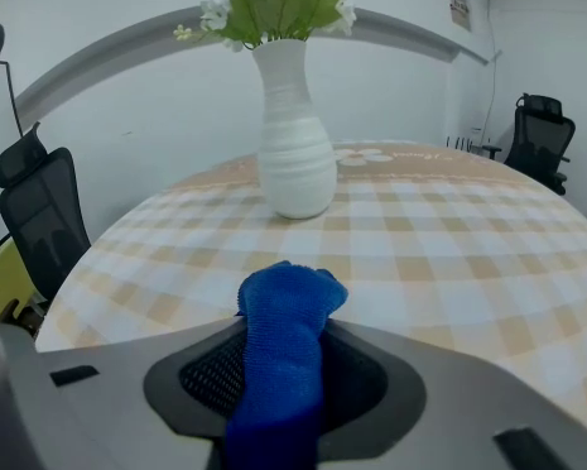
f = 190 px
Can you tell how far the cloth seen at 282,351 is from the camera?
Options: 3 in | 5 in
3 in
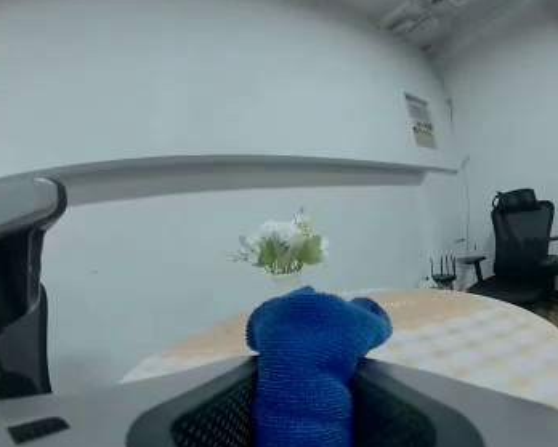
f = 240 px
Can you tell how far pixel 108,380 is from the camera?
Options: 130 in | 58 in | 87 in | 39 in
39 in
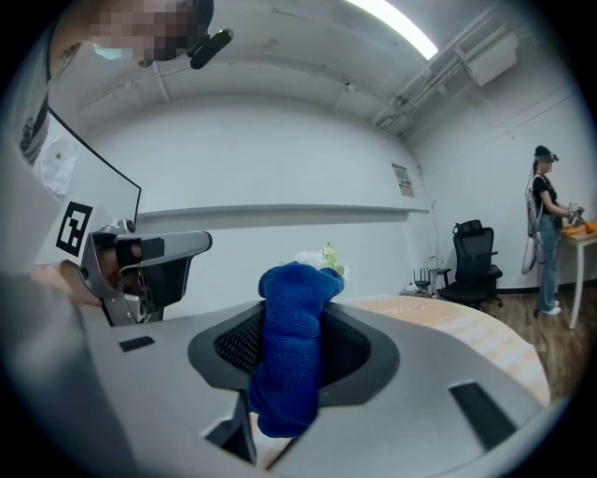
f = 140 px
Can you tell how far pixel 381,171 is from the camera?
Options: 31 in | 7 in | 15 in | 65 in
65 in
